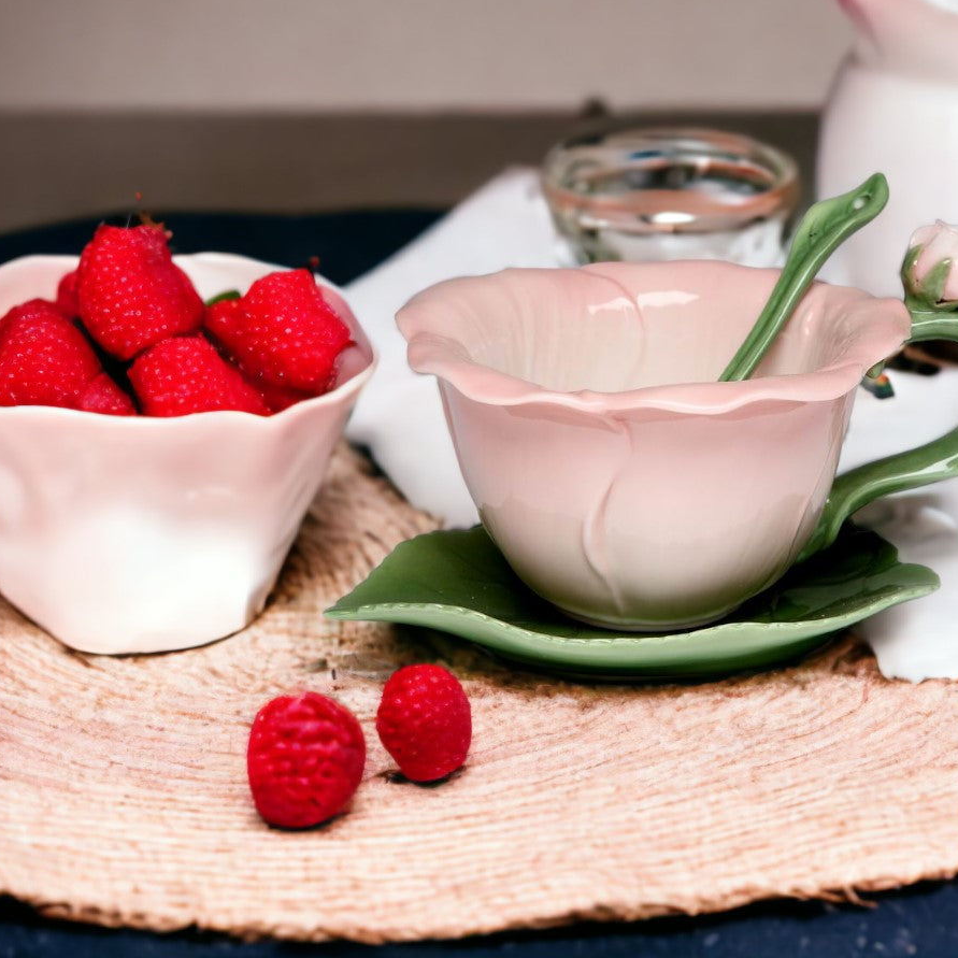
**What is the longest dimension of the glass jar @ x=670, y=196?
1. 777 millimeters 2. 362 millimeters 3. 79 millimeters 4. 169 millimeters**
3

**How long is the green leaf saucer @ x=573, y=646 please?
1. 39 millimeters 2. 20 millimeters 3. 75 millimeters 4. 147 millimeters**
4

**what is distance of the green leaf saucer @ x=573, y=646 to the camera
1. 994 millimeters 2. 573 millimeters**
2

**Pick the farther one: the flower-shaped cup @ x=661, y=425 or the glass jar @ x=670, y=196.
1. the glass jar 2. the flower-shaped cup**
1

